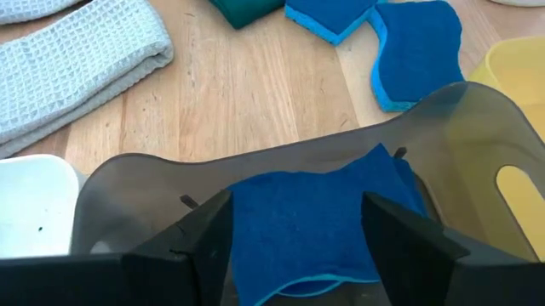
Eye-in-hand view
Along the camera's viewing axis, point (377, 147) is 6.0 in out.
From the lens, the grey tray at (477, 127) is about 5.4 in away.
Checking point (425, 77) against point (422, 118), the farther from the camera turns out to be point (425, 77).
